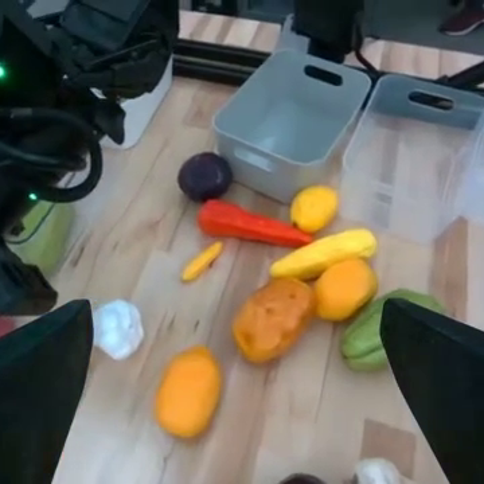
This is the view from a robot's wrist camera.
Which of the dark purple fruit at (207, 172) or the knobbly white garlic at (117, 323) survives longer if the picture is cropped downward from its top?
The knobbly white garlic.

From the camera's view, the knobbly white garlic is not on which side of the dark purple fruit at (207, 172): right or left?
Right.

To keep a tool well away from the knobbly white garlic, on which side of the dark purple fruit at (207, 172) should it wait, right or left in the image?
Right.

